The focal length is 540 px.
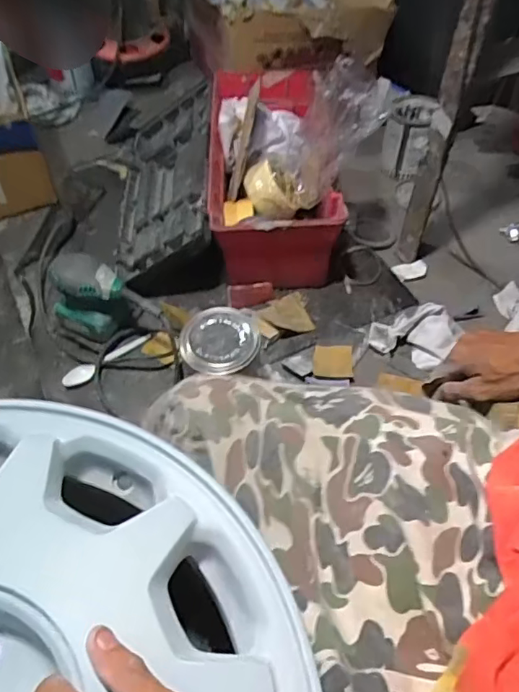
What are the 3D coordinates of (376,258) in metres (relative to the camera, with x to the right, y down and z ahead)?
(0.211, -0.158, 0.980)

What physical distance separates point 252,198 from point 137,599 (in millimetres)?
699

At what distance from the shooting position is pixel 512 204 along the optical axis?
3.569 ft

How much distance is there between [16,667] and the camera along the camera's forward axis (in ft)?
1.12

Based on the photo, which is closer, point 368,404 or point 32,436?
point 32,436

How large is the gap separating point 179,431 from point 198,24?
118.4 centimetres

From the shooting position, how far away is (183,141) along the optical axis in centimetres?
100.4

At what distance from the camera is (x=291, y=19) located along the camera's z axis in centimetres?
103.5

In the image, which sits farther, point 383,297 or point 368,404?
point 383,297

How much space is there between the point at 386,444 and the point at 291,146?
0.73 m

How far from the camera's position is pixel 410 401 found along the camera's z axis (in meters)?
0.49

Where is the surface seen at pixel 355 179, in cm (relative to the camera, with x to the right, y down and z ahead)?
(19.9, -34.5, 112.2)

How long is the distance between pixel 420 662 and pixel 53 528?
0.878 feet

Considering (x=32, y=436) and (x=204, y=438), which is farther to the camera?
(x=204, y=438)

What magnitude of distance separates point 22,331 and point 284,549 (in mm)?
640

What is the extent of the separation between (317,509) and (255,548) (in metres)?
0.07

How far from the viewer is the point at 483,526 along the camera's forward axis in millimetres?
378

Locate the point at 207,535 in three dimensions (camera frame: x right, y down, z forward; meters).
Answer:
(-0.035, 0.128, 0.367)

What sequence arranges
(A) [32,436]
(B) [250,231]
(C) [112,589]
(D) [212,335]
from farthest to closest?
1. (B) [250,231]
2. (D) [212,335]
3. (A) [32,436]
4. (C) [112,589]

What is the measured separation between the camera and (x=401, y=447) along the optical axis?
416 mm

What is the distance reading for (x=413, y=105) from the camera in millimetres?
1075

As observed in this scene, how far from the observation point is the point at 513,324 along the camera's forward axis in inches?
34.74

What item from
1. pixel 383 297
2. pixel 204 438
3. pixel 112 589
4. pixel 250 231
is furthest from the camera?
pixel 383 297
